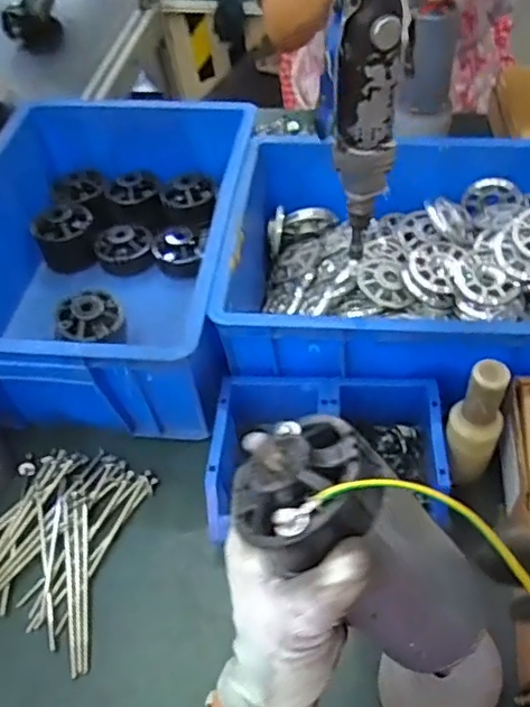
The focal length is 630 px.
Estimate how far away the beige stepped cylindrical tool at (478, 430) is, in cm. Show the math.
Opposite edges: (495, 359), (457, 485)
Real size across the view ≈ 11.8 cm
Size in pixels = √((495 - 457)² + (485 - 359)²) = 132 px
Distance from the camera = focal length · real size / size in pixels = 630 · 11.8 / 132 = 56.3 cm
